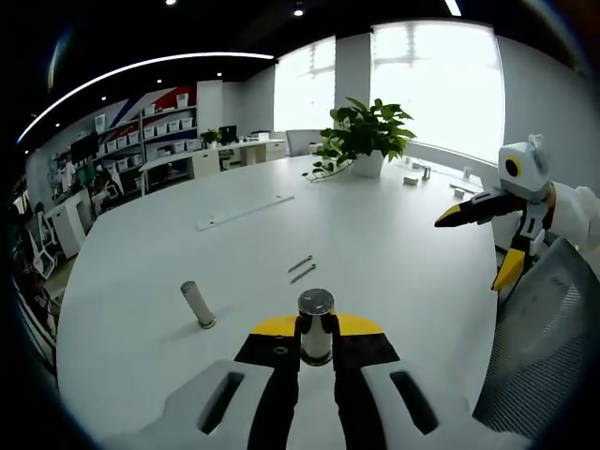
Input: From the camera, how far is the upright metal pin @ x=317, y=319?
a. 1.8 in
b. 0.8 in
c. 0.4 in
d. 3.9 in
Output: d
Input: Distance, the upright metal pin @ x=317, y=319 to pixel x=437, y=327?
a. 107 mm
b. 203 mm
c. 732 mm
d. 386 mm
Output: b
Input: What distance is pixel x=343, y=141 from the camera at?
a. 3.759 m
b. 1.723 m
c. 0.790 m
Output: c
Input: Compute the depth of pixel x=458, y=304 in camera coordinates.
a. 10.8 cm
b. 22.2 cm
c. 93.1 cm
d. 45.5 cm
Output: b
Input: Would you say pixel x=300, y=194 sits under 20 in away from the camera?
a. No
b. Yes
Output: a
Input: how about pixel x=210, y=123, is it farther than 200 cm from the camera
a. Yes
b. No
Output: a
